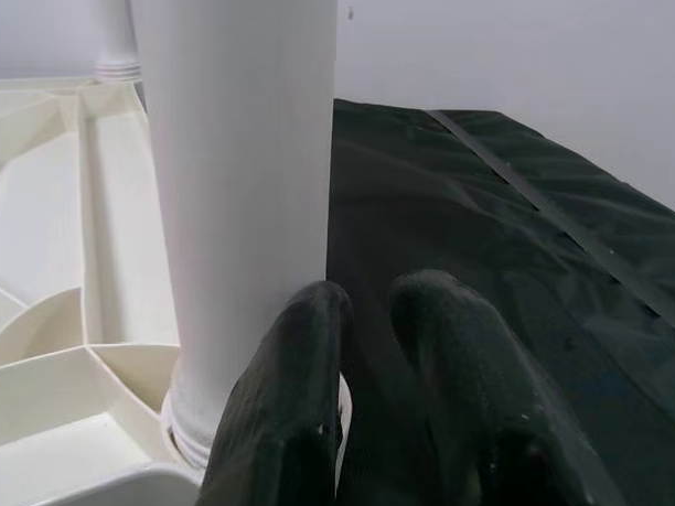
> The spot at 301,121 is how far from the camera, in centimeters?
Estimated at 7.9 cm.
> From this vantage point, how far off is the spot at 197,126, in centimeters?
Close to 7.4 cm.
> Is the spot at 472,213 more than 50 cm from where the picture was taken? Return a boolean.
False
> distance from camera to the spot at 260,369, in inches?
That's 2.6 in.
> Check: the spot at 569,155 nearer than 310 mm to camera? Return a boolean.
False
